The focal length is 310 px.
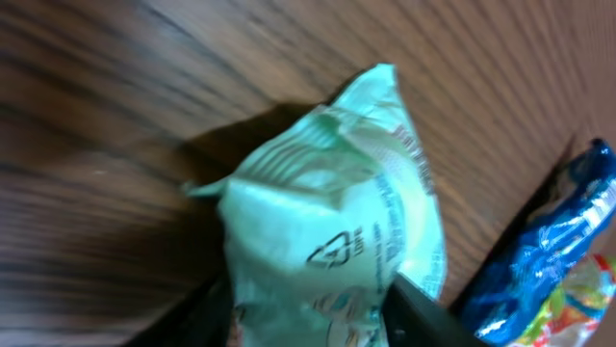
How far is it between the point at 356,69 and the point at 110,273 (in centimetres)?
9.4

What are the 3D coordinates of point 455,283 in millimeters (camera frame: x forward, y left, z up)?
(215, -104, -77)

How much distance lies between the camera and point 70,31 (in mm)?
61

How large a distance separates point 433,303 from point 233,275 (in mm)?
51

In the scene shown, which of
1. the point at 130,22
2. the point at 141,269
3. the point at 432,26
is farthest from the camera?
the point at 432,26

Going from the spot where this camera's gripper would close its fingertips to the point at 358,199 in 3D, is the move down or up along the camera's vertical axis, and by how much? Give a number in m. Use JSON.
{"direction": "up", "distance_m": 0.028}

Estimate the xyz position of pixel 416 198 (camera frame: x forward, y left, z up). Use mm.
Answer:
(89, -32, -7)

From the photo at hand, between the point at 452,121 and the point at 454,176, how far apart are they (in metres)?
0.03

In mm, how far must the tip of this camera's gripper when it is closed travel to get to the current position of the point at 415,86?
85

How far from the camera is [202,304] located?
0.07 metres

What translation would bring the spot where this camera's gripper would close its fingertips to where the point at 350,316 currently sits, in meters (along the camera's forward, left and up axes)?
(-0.013, -0.012, -0.003)

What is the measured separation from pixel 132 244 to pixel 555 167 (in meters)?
0.30

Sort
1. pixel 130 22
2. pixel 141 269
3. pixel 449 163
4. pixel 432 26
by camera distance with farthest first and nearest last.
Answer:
pixel 449 163
pixel 432 26
pixel 141 269
pixel 130 22

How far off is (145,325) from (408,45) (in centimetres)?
12.6

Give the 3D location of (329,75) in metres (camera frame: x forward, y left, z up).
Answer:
(0.098, -0.008, 0.030)

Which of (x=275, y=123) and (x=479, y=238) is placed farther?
(x=479, y=238)

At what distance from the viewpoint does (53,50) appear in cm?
6.0

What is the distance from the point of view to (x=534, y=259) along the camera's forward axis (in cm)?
22.1

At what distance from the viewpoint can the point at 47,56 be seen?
0.06 metres

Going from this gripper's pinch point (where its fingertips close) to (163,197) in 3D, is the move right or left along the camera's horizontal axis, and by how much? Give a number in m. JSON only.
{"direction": "left", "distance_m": 0.037}

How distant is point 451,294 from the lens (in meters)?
0.22

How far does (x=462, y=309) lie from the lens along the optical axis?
0.22 m

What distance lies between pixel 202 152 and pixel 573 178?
275 mm

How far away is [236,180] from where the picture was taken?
75mm

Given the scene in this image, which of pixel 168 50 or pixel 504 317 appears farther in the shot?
pixel 504 317

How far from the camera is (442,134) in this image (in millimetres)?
144

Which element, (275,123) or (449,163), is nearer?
(275,123)
